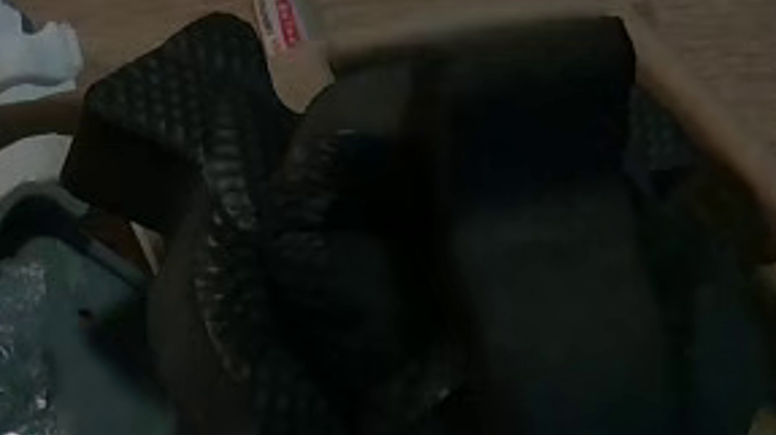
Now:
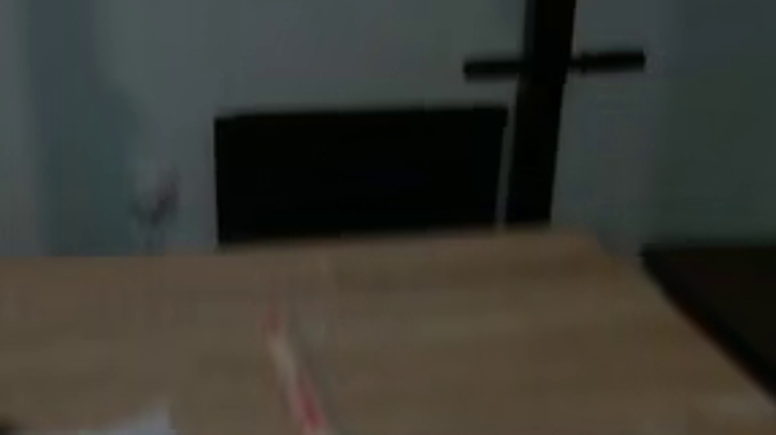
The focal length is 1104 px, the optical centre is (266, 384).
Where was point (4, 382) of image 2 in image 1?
out of view
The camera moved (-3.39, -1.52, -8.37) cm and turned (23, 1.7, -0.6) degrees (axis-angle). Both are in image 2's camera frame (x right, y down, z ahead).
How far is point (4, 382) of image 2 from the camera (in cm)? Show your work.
In image 1: out of view, so can't triangulate
Depth ≈ 49.9 cm
